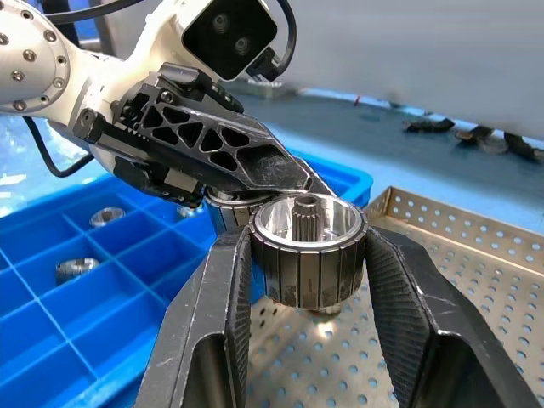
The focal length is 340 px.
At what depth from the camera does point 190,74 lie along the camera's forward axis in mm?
137

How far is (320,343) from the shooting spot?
246 millimetres

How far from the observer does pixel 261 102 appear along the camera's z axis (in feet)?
2.68

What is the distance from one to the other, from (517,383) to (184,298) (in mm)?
57

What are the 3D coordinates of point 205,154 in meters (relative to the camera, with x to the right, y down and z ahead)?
(-0.023, -0.018, 0.119)

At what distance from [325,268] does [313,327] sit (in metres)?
0.19

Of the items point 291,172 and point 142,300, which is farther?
point 142,300

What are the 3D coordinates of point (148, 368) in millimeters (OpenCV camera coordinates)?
(-20, 27, 54)

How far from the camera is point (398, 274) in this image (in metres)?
0.07

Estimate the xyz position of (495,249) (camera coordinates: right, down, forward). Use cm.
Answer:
(22.5, 4.4, 33.0)

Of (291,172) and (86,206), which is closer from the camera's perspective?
(291,172)

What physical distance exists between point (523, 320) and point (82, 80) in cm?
35.2

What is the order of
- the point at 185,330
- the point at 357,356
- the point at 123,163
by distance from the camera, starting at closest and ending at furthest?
the point at 185,330
the point at 123,163
the point at 357,356

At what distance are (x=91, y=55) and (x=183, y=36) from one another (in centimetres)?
6.1

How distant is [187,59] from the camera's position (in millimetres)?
160

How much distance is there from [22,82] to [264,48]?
0.12 metres

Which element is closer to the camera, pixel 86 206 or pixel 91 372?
pixel 91 372

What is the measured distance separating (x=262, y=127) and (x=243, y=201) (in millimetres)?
29

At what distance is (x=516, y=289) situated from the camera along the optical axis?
294 millimetres

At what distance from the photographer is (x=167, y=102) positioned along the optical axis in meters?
0.13

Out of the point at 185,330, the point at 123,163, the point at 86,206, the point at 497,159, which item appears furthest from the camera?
the point at 497,159

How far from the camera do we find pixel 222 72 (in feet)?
0.55

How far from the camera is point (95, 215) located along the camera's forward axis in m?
0.34
